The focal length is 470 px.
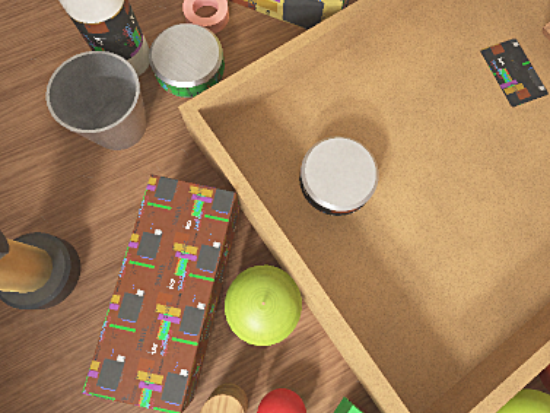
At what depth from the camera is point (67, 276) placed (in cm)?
47.6

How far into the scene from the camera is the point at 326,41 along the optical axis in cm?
51.4

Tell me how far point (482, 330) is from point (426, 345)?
63mm

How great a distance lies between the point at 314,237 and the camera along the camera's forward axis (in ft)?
1.701

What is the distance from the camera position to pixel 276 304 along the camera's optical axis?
438 mm

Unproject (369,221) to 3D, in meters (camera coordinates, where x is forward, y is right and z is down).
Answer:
(0.523, 0.107, 0.015)

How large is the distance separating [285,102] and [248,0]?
142 mm

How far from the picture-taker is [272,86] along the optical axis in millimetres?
534

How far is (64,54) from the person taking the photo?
1.850ft

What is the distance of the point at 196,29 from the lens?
0.536m

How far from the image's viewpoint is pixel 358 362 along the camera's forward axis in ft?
1.386

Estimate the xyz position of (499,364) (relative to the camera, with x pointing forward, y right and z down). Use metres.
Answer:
(0.458, 0.217, 0.151)
